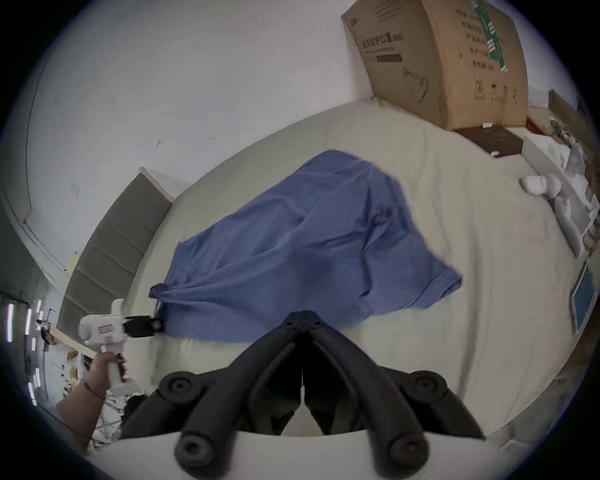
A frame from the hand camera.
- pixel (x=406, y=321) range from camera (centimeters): 17.0
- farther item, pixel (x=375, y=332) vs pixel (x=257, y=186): pixel (x=257, y=186)
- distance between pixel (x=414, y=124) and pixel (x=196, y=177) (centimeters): 124.7
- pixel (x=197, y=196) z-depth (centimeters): 79.8
